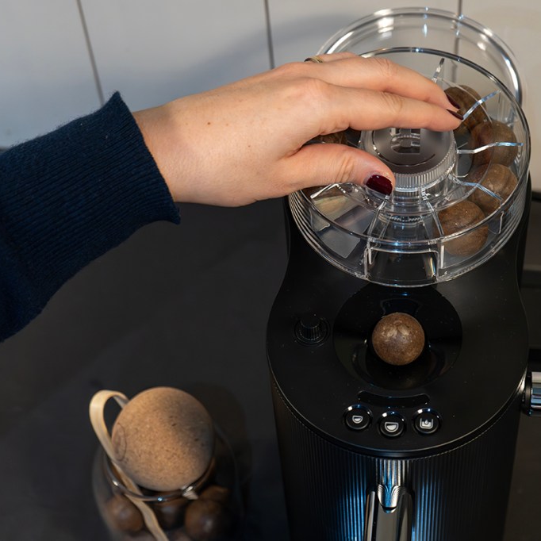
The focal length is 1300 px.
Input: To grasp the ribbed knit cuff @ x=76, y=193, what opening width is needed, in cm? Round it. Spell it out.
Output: nine centimetres
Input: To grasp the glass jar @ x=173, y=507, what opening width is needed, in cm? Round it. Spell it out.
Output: nine centimetres
